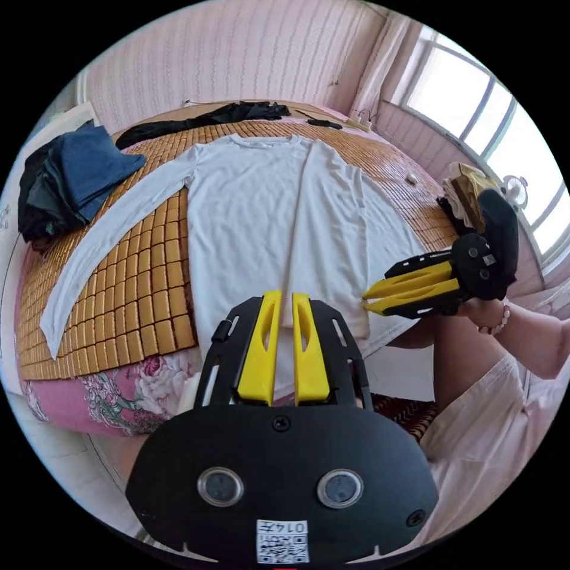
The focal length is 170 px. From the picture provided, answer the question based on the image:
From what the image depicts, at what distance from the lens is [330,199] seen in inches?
14.59

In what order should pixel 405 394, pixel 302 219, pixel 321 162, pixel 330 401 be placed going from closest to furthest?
1. pixel 330 401
2. pixel 302 219
3. pixel 321 162
4. pixel 405 394

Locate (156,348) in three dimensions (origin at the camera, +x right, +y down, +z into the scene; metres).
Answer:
(-0.179, 0.086, 0.184)

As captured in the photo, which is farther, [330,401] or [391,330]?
[391,330]

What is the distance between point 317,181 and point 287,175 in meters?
0.080

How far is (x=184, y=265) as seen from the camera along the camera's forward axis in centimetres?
24.8

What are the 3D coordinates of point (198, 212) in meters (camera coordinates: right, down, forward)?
(-0.169, -0.143, 0.290)

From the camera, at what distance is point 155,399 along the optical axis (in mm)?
162

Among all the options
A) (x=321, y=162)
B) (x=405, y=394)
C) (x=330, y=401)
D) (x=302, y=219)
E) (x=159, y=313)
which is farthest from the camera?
(x=405, y=394)

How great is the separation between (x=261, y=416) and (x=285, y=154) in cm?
61.7

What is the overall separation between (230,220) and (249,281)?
0.135 metres

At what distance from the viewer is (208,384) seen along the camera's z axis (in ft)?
0.200

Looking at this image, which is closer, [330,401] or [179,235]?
[330,401]

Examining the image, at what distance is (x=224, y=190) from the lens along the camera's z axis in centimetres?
33.1

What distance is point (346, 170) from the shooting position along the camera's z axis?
458mm

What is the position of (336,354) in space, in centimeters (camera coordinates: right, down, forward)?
(2.5, 3.3, 7.4)

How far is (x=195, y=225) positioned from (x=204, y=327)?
0.187m

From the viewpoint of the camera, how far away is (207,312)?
0.717 feet

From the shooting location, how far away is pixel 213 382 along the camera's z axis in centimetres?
6.3

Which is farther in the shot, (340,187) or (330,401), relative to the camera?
(340,187)

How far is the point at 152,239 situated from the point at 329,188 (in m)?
0.426

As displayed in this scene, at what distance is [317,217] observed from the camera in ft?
1.096

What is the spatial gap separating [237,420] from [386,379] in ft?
3.767
